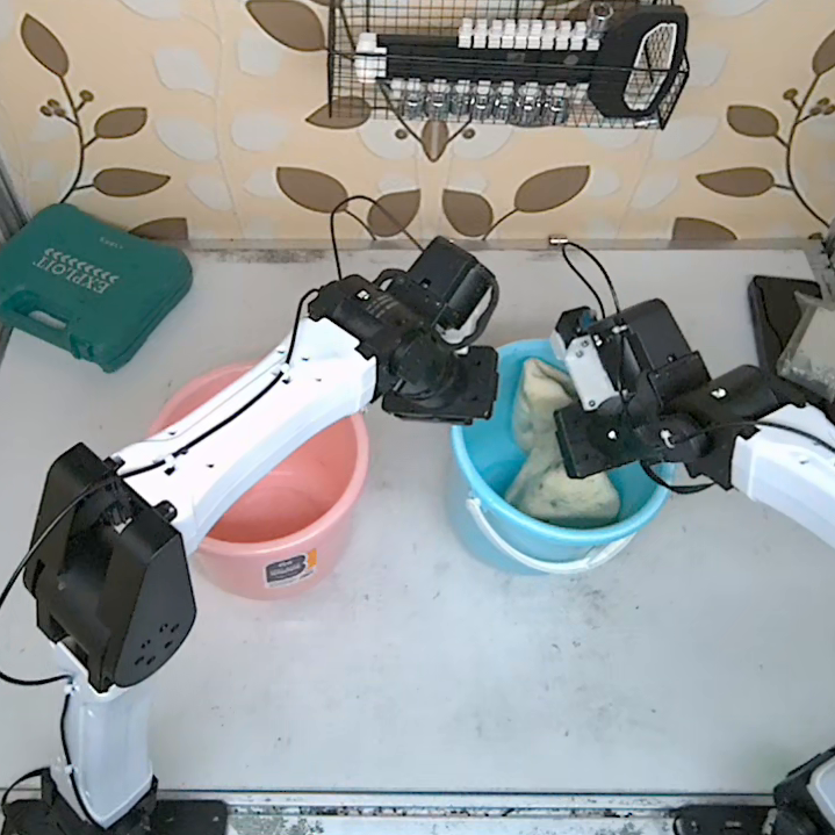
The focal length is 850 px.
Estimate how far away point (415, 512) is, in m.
0.963
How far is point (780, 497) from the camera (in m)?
0.560
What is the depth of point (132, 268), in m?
1.155
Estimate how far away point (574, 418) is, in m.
0.774
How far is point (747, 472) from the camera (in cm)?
57.5
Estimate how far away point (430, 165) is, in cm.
116.1
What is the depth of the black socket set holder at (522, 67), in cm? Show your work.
Opposite edges: (522, 18), (522, 116)
True size ≈ 10.1 cm
Size in pixels = 116 - 18 = 98 px
Distance = focal length × true size / size in pixels = 850 × 10.1 / 98 = 87.6 cm
